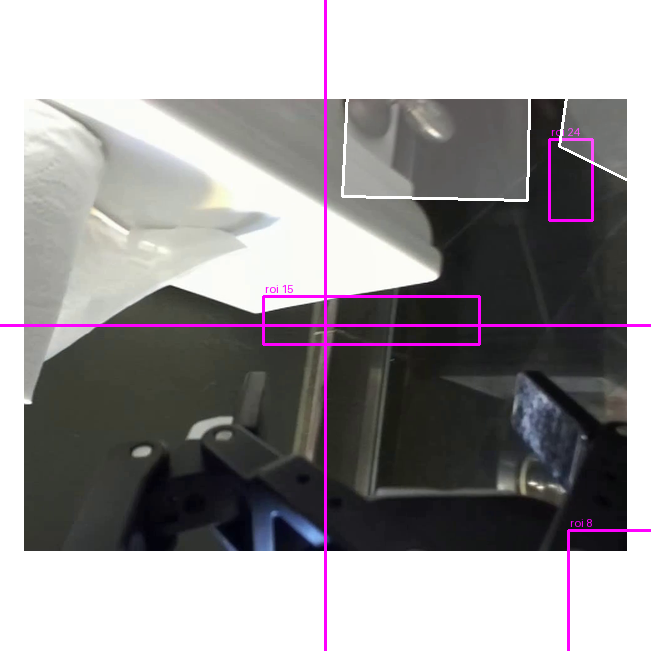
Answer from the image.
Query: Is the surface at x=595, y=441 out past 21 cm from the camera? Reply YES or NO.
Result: NO
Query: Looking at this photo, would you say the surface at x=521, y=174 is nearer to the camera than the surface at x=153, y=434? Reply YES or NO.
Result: NO
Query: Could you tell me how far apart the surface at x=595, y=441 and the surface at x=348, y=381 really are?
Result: 44.0 cm
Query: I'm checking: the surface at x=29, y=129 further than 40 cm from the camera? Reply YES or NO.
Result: NO
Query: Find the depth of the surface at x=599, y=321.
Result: 58.7 cm
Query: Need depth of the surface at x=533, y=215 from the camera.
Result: 61.1 cm
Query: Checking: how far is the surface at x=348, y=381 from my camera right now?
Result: 55.4 cm
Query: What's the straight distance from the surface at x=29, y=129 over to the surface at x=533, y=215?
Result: 58.0 cm
